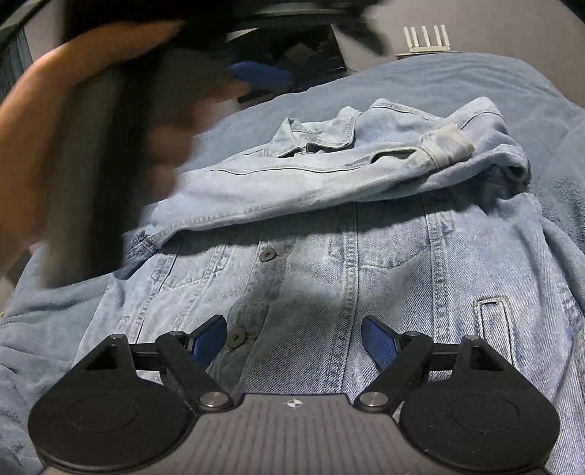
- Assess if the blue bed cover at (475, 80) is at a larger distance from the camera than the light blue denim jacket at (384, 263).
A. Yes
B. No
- A
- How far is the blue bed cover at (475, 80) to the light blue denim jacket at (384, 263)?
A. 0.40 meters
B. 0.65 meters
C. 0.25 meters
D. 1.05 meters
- B
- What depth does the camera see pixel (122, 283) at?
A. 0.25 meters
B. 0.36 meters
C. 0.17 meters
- B
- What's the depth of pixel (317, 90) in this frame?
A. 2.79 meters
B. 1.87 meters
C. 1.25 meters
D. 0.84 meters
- D
